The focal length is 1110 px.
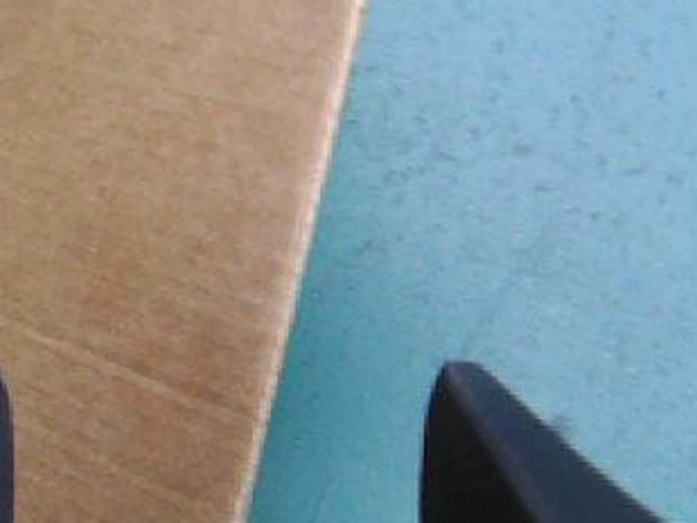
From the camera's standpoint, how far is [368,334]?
0.995ft

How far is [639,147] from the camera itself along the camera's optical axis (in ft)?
1.008

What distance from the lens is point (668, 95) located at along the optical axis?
308 mm

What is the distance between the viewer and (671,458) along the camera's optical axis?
0.309 meters

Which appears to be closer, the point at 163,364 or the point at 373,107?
the point at 163,364

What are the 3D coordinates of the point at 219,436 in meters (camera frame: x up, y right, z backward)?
(-0.029, -0.021, -0.187)

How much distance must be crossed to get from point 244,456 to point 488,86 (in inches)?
6.04

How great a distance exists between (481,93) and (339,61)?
0.129 meters

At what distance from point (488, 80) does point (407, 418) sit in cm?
9.3

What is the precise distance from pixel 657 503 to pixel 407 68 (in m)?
0.129

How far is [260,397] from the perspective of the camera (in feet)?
0.601

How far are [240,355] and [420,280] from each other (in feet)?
0.406

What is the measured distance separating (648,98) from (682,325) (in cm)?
6.0

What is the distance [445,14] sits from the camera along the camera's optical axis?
0.303 metres

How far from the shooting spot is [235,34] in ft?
0.632

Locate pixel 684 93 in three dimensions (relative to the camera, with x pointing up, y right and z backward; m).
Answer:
(0.045, 0.088, -0.308)

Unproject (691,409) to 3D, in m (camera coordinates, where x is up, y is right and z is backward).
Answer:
(-0.037, 0.087, -0.309)

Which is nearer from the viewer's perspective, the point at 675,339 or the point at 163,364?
the point at 163,364

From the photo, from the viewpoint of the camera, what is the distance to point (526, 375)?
0.306 metres

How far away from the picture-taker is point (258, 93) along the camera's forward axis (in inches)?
7.44
